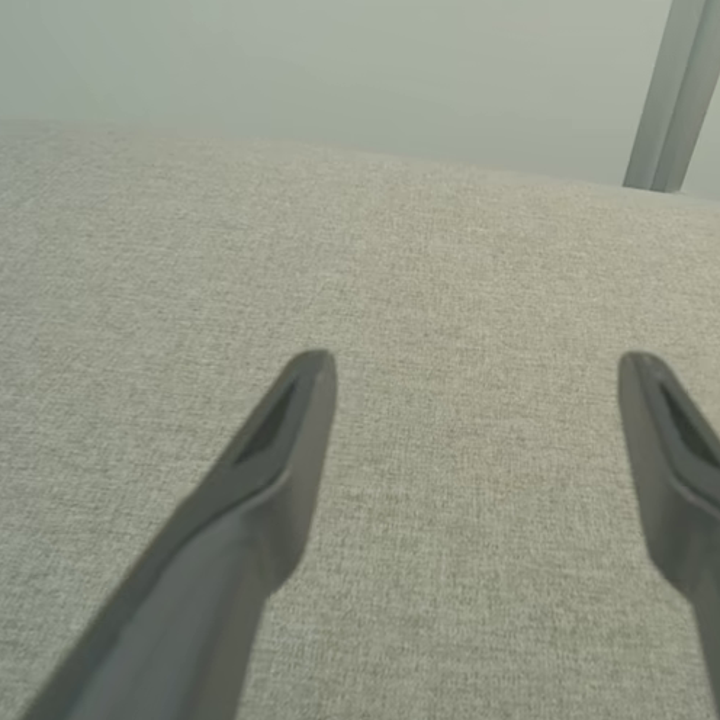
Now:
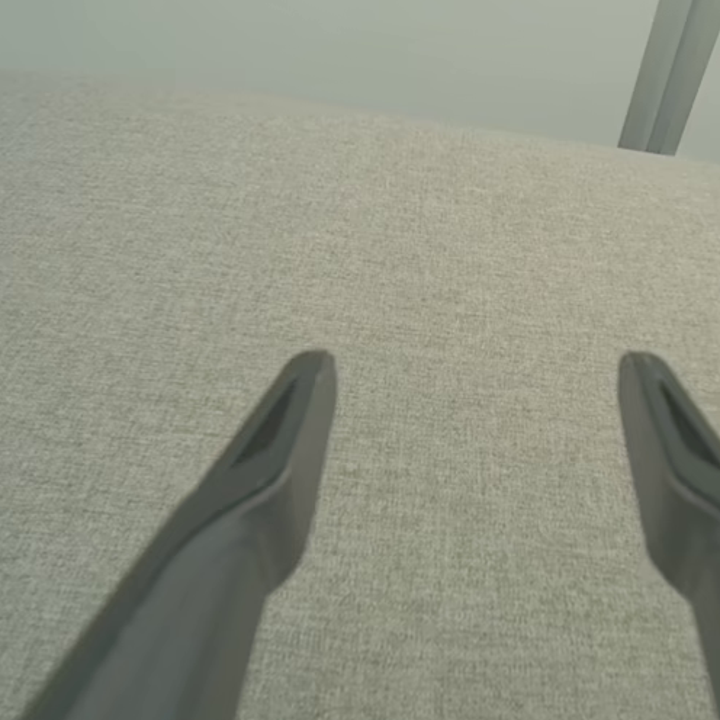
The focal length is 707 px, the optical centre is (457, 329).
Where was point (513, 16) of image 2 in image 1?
[519, 60]
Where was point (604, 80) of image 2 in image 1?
[609, 119]
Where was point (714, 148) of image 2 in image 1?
[717, 187]
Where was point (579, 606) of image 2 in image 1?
[566, 622]
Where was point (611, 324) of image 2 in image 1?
[604, 357]
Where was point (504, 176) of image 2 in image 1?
[506, 216]
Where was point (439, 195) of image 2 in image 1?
[443, 235]
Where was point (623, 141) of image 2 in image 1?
[627, 181]
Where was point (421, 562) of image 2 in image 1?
[418, 581]
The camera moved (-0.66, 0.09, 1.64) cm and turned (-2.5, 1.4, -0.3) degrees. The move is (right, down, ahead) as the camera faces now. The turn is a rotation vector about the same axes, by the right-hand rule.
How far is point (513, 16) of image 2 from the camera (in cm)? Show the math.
Same point in image 1: (519, 60)
Lens distortion: small
With the camera's turn undone = (519, 60) rotated by (2.5, -1.4, 0.3) degrees = (504, 25)
Shift in x = 504 − 513 = -9 px, too small to triangulate
Estimated depth ≈ 68.4 cm
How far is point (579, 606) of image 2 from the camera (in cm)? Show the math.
Same point in image 1: (566, 622)
Lens distortion: small
With the camera's turn undone = (566, 622) rotated by (2.5, -1.4, 0.3) degrees = (545, 586)
Shift in x = 545 − 579 = -34 px
Pixels from centre = 545 − 457 = 88 px
Depth = (focal length × move right − pixels from centre × move ahead) ÷ shift = (707 × (-0.66) − 88 × 1.64) ÷ (-34) = (-466.62 − 144.32) ÷ (-34) = -610.94 ÷ (-34) = 18.0 cm
